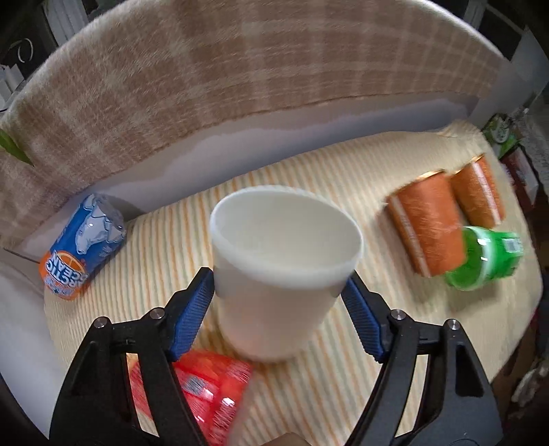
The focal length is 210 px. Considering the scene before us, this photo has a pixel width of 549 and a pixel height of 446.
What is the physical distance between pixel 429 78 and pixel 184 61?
27.2cm

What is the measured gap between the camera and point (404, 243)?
0.184 metres

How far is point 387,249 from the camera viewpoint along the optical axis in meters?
0.184

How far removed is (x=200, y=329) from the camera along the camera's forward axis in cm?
16.1

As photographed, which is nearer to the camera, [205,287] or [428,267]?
[205,287]

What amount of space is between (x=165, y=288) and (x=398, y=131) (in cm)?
33.7

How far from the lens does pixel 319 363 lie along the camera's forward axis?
14.8 centimetres

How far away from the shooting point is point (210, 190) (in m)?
0.213

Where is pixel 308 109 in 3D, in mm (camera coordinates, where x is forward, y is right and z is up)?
(186, 33, 106)

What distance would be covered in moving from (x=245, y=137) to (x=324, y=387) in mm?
245

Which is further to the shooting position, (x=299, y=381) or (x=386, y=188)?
(x=386, y=188)

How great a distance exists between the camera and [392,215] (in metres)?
0.196

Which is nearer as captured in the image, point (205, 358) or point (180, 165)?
point (205, 358)

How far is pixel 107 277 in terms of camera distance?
0.576 ft

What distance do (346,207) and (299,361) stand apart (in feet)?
0.493

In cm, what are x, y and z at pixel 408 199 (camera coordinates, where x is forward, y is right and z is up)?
(14.8, 10.8, 1.5)

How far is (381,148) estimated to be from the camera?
22.9 centimetres
